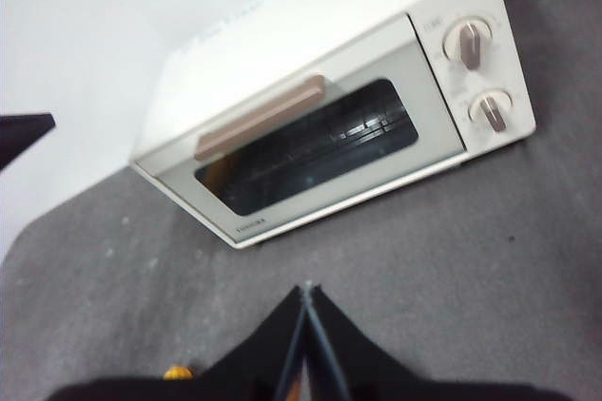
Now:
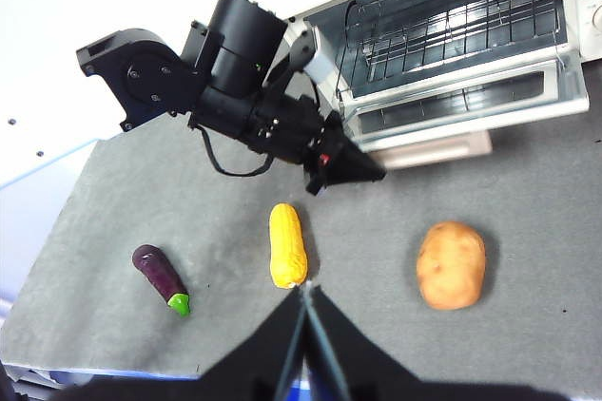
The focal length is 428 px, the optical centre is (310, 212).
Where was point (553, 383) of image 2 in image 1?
out of view
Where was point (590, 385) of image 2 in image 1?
out of view
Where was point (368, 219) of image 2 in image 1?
hidden
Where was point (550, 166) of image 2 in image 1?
[466, 277]
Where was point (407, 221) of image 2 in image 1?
hidden
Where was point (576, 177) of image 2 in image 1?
[497, 286]
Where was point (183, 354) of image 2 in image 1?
out of view
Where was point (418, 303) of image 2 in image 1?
out of view
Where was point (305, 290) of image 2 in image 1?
on the gripper
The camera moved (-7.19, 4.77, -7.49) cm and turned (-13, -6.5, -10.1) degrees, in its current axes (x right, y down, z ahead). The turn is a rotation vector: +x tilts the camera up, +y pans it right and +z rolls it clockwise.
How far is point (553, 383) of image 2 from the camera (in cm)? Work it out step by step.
Match in image 1: out of view, so can't triangulate
Depth by eye: about 35.6 cm
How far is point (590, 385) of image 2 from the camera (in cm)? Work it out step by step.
Match in image 1: out of view, so can't triangulate
Depth by eye: about 34.3 cm
